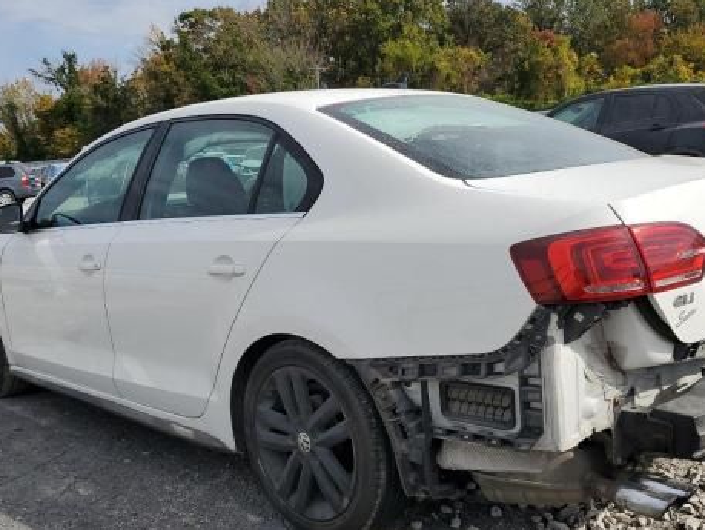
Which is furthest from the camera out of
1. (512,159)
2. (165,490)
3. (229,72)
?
(229,72)

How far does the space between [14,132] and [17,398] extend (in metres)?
59.6

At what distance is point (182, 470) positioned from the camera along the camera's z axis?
12.3 ft

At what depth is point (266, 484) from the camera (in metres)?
3.11

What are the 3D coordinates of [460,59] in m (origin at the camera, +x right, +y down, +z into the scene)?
(7.28, -13.92, 55.17)

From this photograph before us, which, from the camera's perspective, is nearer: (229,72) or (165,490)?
(165,490)

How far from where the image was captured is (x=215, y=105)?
355 cm

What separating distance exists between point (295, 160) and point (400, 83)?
66.8 inches

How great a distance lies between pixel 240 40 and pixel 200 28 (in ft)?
17.5

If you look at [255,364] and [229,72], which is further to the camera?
[229,72]

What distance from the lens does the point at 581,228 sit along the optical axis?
2256 mm

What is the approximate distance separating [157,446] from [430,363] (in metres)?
2.11

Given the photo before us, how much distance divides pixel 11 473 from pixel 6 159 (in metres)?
62.2

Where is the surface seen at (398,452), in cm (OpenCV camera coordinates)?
(15, 61, 260)

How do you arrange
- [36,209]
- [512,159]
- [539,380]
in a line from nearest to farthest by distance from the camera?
[539,380] < [512,159] < [36,209]

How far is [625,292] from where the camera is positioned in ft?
7.35

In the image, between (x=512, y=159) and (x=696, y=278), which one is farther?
(x=512, y=159)

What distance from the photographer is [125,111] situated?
53.1m

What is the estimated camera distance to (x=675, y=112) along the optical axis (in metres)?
10.1

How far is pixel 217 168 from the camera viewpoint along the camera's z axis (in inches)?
133

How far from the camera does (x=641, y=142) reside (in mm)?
10221

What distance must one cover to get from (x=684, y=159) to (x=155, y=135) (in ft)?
7.58

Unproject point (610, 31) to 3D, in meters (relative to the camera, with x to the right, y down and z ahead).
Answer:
(24.17, -21.84, 76.30)
